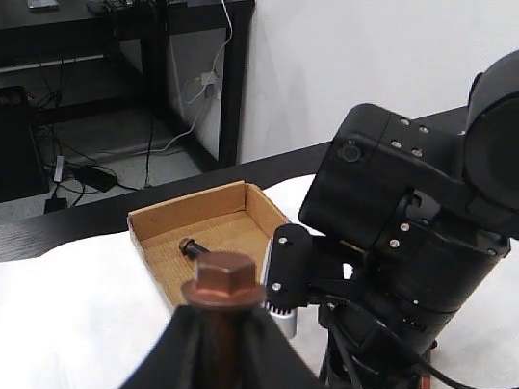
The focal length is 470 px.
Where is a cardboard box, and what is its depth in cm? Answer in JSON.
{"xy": [156, 220], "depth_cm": 54.9}
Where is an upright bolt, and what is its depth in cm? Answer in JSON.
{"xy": [220, 282], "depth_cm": 10.3}
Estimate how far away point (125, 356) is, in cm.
42.9
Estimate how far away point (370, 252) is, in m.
0.275
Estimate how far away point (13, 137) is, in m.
1.650
